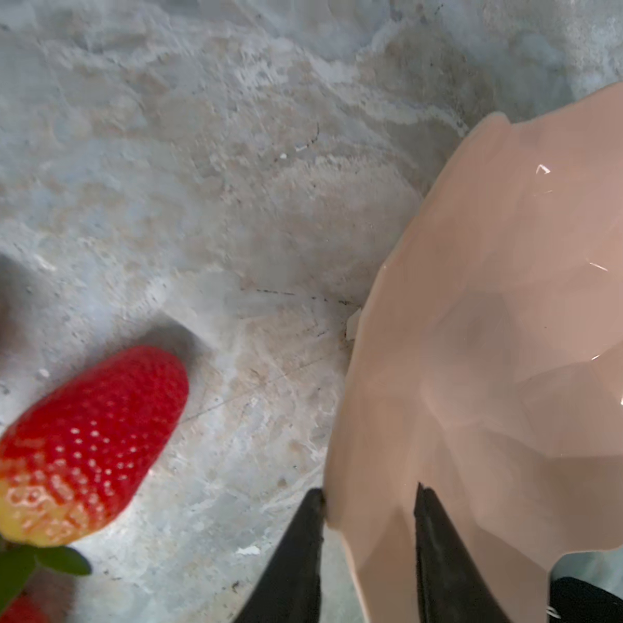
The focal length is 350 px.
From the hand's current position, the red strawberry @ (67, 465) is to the left.
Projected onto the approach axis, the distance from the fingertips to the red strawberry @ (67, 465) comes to 0.7cm.
